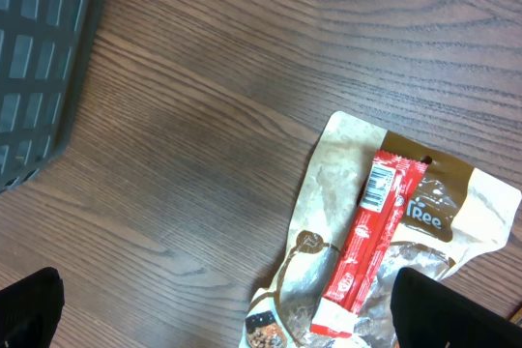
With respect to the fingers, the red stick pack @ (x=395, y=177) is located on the right.
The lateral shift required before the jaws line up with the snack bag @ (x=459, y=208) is eighteen centimetres to the right.
